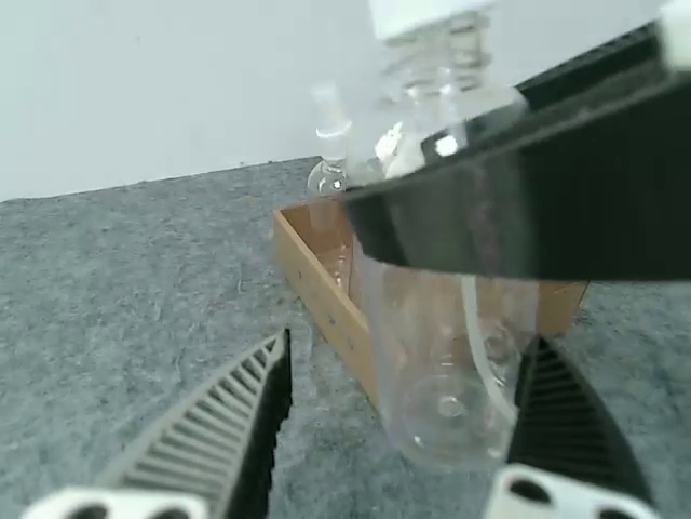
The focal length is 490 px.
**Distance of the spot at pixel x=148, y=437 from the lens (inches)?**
about 3.4 in

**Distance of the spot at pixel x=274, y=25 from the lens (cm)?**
about 43.7 cm

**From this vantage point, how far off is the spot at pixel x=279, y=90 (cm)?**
about 47.5 cm

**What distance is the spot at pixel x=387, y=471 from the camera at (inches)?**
about 9.2 in

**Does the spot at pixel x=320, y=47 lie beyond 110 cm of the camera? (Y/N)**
N

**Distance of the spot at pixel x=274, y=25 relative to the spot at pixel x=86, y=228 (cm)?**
about 24.1 cm

